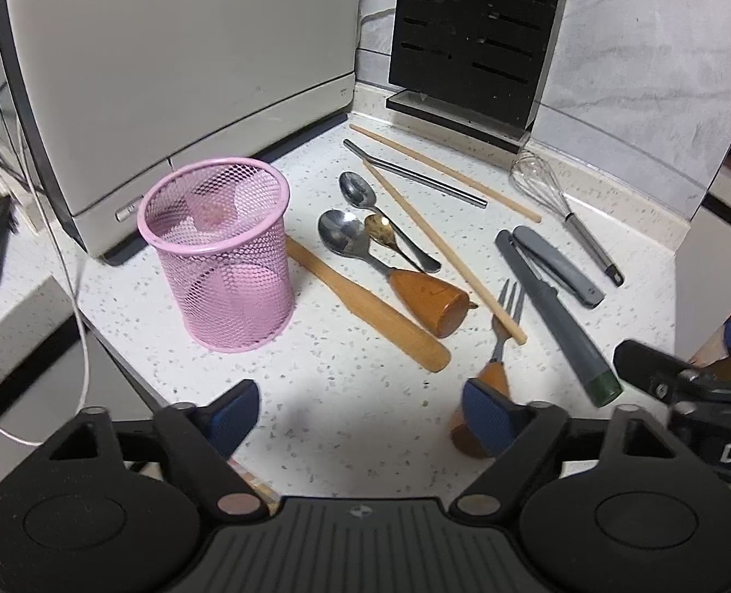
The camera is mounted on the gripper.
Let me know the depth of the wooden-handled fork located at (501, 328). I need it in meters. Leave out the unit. 0.288
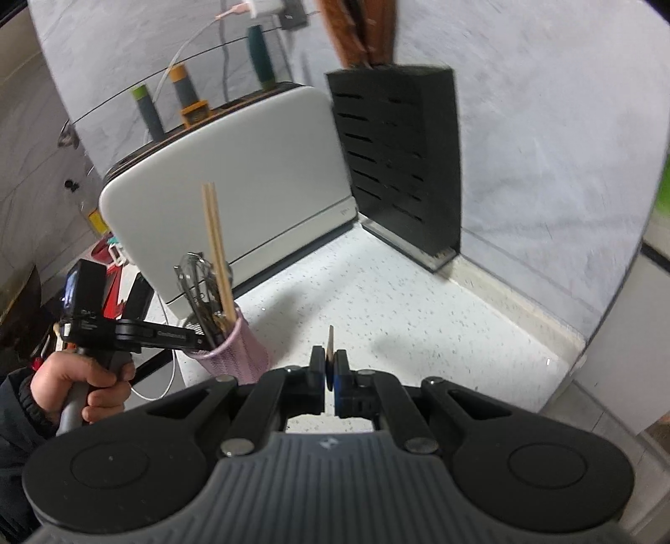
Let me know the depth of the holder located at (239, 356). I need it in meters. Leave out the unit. 0.354
